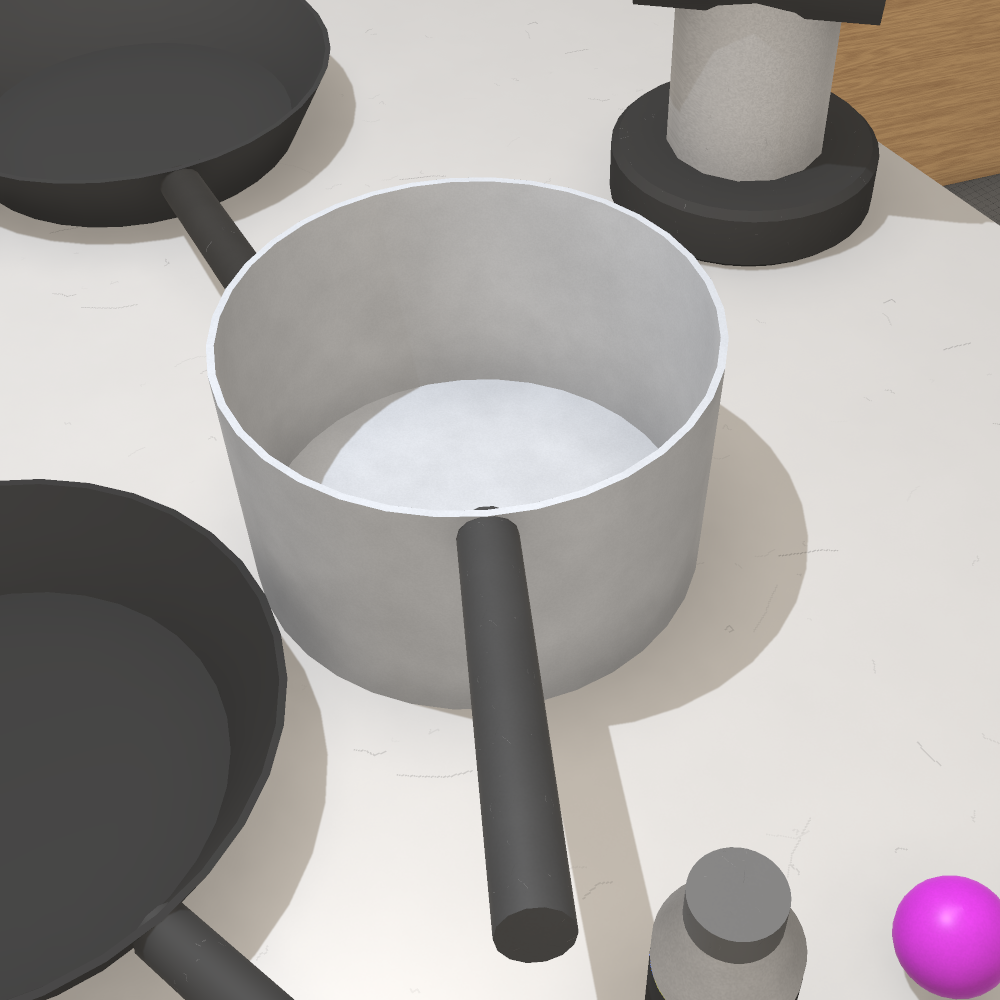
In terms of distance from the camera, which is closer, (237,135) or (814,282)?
(814,282)

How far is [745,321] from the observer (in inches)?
29.76

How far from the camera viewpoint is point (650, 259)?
630mm

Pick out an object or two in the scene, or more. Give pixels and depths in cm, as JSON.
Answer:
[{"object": "ball", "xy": [949, 936], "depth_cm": 48.5}]

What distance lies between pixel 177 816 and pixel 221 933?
0.165ft

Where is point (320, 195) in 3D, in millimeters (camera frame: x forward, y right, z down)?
(839, -100, -170)

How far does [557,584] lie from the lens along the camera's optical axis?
54.7 centimetres

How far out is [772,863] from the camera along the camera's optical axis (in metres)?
0.436

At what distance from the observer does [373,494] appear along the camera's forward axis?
2.209ft

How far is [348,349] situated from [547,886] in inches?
14.00

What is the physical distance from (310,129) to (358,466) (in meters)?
0.288

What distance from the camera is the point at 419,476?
68.0 cm

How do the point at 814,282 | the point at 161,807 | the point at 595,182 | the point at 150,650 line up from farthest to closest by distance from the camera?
the point at 595,182 → the point at 814,282 → the point at 150,650 → the point at 161,807

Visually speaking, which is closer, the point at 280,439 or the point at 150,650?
the point at 150,650

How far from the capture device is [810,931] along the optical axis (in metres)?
0.527

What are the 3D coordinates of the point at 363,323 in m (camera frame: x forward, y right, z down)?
(0.682, -0.062, -0.080)

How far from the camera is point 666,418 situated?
2.203ft

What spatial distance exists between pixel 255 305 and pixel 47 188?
8.88 inches
